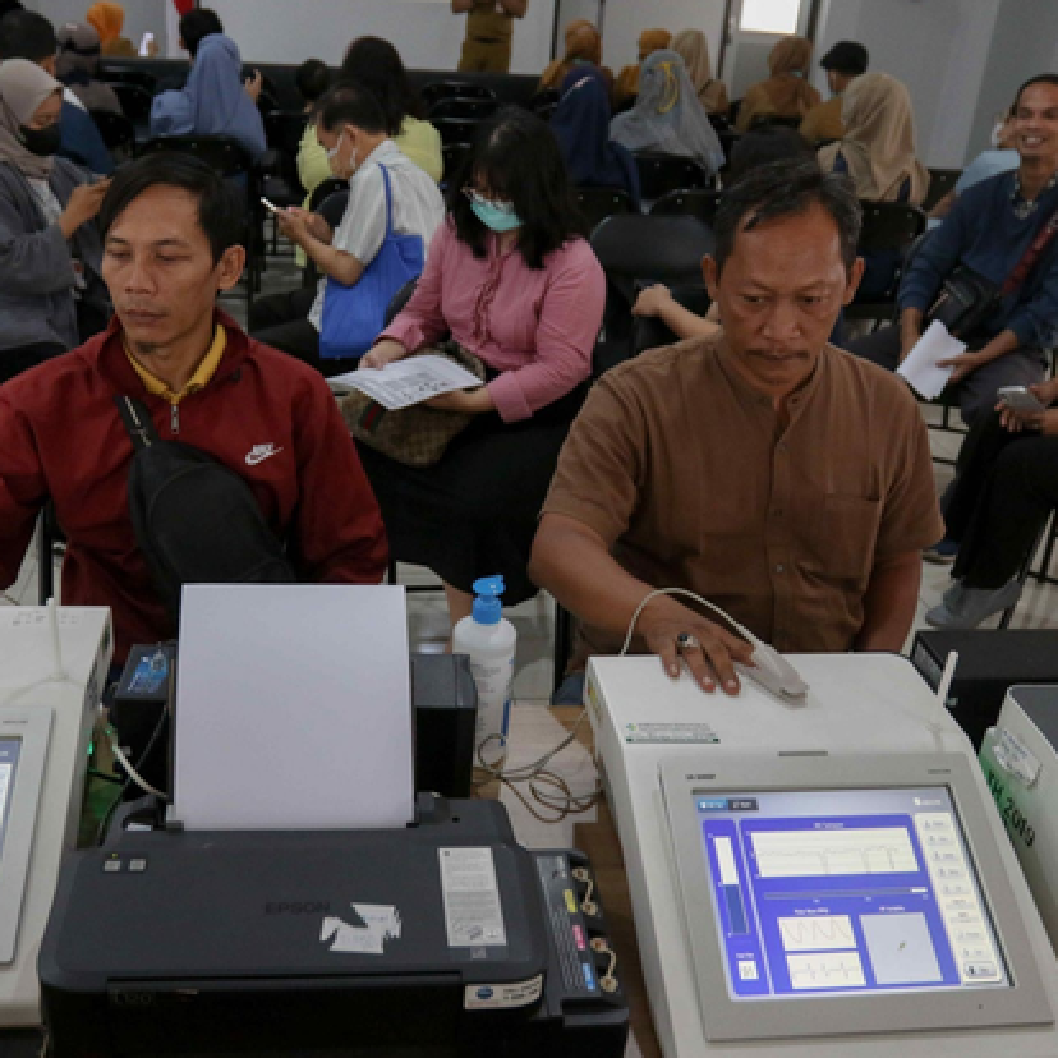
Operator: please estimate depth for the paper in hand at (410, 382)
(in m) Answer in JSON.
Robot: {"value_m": 2.824}
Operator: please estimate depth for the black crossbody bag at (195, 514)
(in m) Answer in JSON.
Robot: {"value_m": 2.045}
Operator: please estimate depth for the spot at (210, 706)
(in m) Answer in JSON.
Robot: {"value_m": 1.640}
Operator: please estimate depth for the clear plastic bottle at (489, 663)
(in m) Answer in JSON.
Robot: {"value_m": 1.908}
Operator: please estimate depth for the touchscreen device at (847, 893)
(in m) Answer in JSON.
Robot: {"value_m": 1.633}
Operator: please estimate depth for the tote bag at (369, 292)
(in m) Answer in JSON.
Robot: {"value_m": 3.391}
